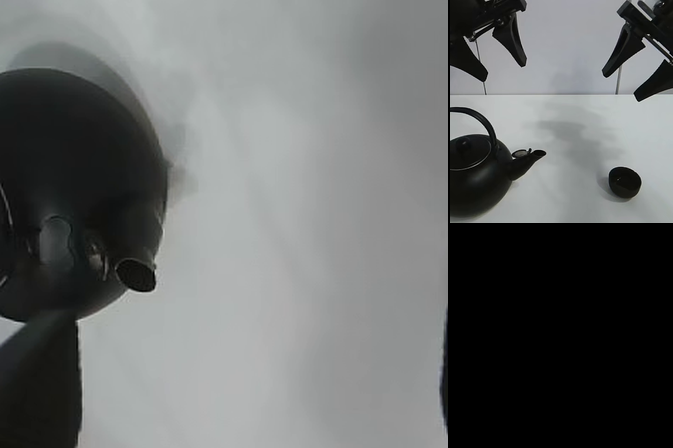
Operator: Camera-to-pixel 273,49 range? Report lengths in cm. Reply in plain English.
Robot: About 36 centimeters.
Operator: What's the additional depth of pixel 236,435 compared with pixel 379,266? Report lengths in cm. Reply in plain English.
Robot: 7 centimeters farther.
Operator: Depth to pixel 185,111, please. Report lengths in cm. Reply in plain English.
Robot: That's 40 centimeters.
